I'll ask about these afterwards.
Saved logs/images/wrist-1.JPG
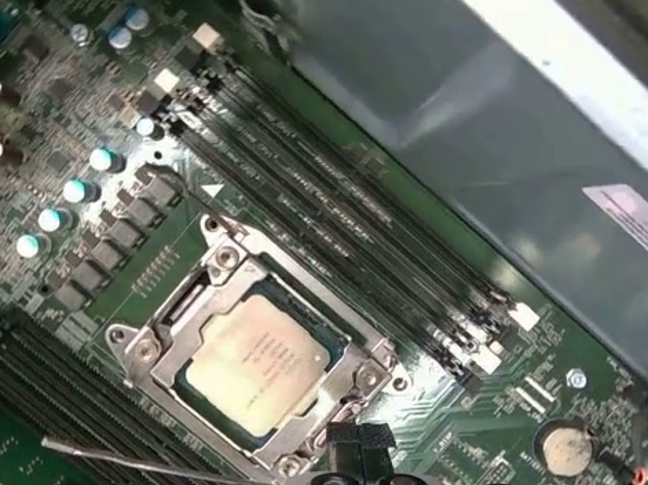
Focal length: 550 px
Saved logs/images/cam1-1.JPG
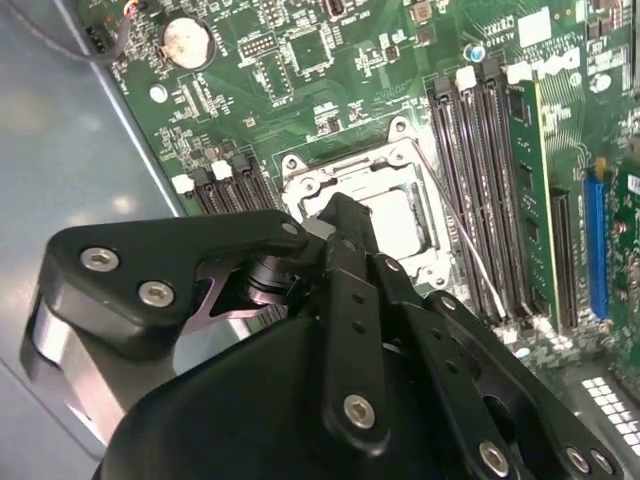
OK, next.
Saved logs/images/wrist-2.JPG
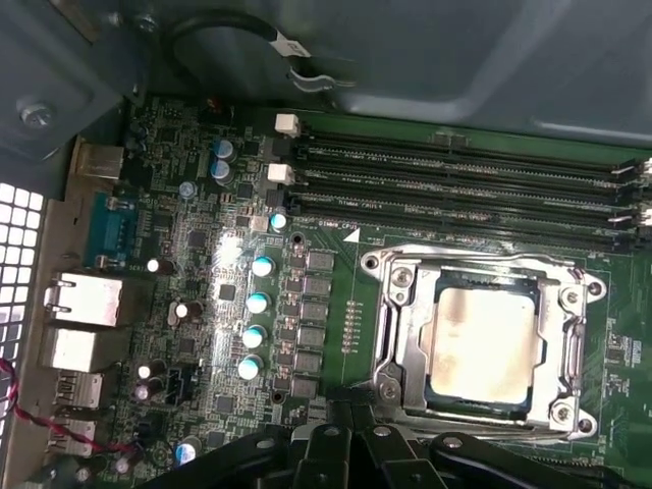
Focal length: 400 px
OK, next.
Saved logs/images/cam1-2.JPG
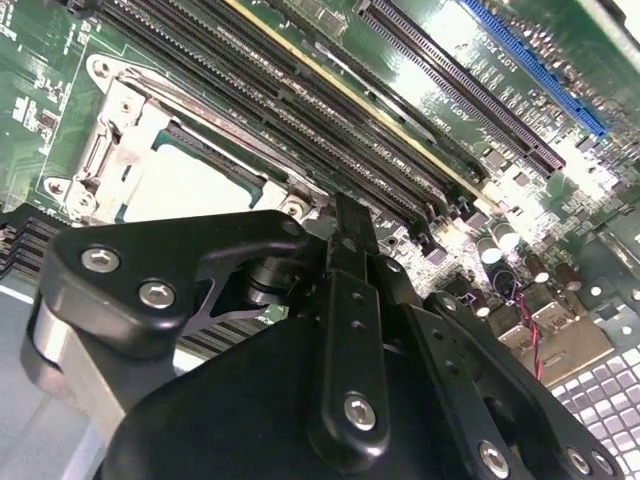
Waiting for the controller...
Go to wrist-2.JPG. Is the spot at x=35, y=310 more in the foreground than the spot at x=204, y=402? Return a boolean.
true

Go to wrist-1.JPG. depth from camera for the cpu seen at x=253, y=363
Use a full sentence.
The depth at the cpu seen at x=253, y=363 is 0.203 metres.

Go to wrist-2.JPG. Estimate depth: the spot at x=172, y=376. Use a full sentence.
The camera sees the spot at x=172, y=376 at a depth of 0.160 metres.

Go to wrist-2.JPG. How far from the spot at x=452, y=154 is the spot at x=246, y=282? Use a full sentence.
From the spot at x=246, y=282 to the spot at x=452, y=154 it is 0.105 metres.

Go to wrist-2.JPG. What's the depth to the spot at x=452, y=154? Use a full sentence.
Looking through the camera, the spot at x=452, y=154 is about 0.174 metres away.

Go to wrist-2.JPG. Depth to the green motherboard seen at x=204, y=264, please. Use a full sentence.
Measured from the camera, the green motherboard seen at x=204, y=264 is 0.174 metres away.

